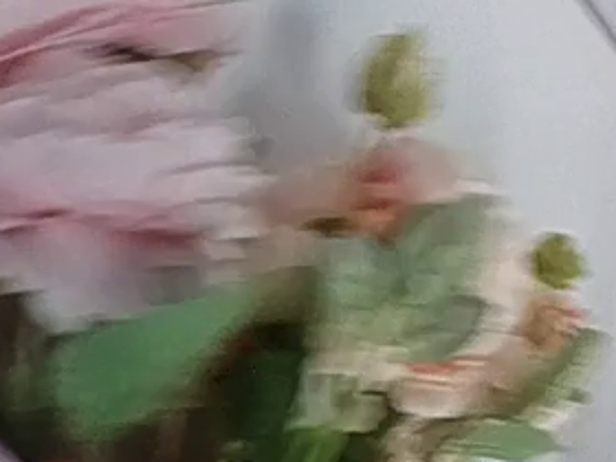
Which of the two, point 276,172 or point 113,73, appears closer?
point 113,73

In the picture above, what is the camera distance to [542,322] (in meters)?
0.281

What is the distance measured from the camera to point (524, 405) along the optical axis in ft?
0.832

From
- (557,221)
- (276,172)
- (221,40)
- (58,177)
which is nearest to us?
(58,177)

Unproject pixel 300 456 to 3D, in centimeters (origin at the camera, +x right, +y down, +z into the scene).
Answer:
(-0.1, 6.1, 19.8)

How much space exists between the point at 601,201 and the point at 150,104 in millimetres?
421

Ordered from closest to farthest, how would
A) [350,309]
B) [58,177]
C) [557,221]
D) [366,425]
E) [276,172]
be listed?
[58,177], [350,309], [366,425], [276,172], [557,221]

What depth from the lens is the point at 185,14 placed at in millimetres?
160

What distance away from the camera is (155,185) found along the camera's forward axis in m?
0.141

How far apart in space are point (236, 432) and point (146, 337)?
6.7cm

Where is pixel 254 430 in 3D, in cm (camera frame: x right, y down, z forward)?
(-1.4, 5.3, 19.4)

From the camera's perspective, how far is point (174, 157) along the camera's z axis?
5.62 inches

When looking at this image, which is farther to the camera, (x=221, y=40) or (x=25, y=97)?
(x=221, y=40)

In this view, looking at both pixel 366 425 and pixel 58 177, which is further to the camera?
pixel 366 425

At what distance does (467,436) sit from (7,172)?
18.2cm

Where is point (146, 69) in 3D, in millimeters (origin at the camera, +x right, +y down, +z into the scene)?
(-32, -33, 146)

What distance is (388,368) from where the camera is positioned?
0.705 ft

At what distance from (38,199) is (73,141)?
1.3cm

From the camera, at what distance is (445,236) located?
0.659ft

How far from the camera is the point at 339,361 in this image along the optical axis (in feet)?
0.640

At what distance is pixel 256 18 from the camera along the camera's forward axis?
0.818 ft

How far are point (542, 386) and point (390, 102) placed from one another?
0.115m
